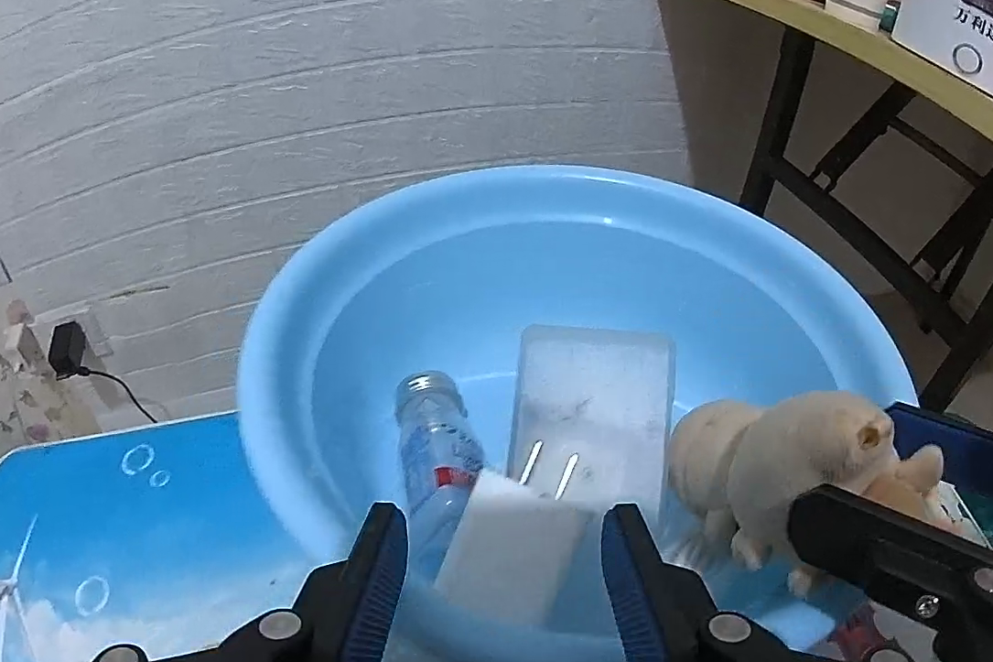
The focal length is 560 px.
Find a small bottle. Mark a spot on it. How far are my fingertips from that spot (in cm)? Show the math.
Where the fingertips would meet: pixel (500, 519), depth ≈ 13.1 cm
Small bottle: pixel (439, 444), depth ≈ 22.7 cm
Forward = object depth - fingertip depth = 22.7 - 13.1 = 9.6 cm
Right of the fingertips ≈ -2.5 cm
Down from the fingertips ≈ -0.6 cm
Distance = √(forward² + right² + down²) = √(9.6² + (-2.5)² + (-0.6)²) = 9.9 cm
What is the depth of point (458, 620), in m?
0.12
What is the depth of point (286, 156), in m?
0.60
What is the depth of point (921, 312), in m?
0.47
